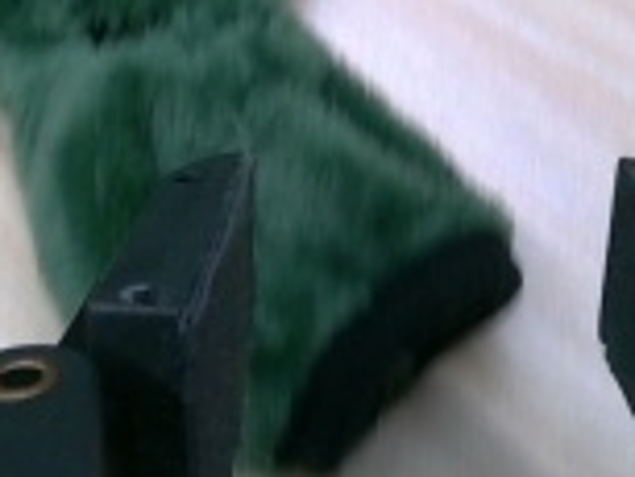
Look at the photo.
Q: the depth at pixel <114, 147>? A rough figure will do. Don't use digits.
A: fourteen centimetres
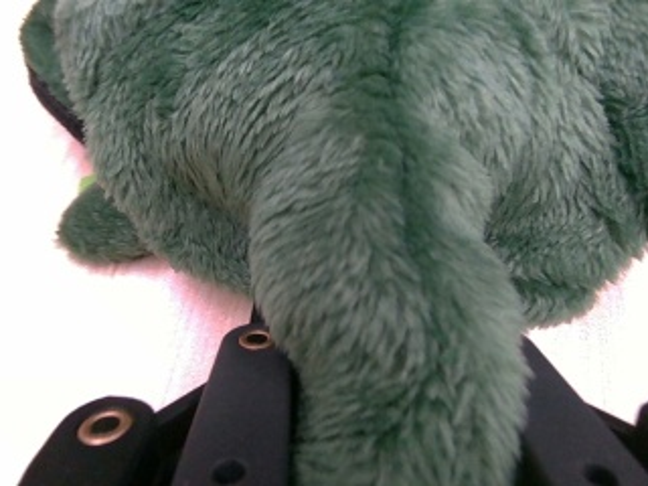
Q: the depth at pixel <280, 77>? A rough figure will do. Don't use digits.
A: eight centimetres
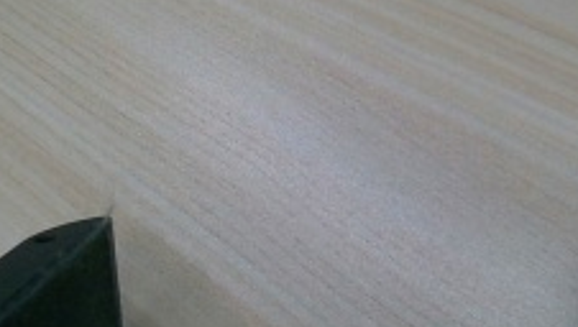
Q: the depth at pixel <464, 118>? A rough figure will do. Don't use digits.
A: twelve centimetres
